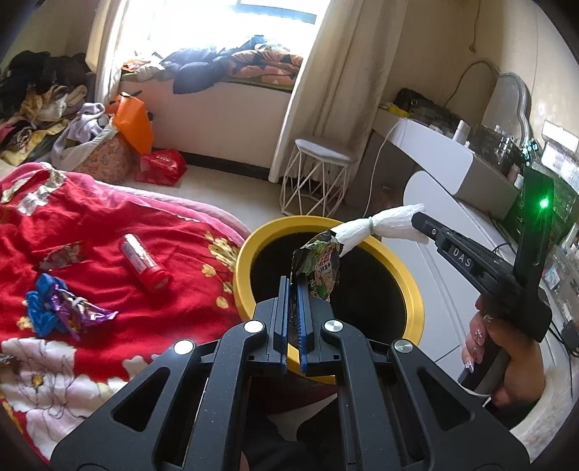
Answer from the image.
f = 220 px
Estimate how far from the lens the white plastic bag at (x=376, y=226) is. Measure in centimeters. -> About 24.7 cm from the camera.
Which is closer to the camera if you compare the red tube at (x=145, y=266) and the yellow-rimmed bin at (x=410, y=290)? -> I'd say the red tube.
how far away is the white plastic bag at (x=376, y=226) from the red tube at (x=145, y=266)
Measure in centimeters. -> Just about 26.6 cm.
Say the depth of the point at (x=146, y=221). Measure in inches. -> 11.2 in.
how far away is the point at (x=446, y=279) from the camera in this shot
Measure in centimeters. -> About 45.4 cm.
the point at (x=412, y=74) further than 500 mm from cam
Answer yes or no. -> Yes.
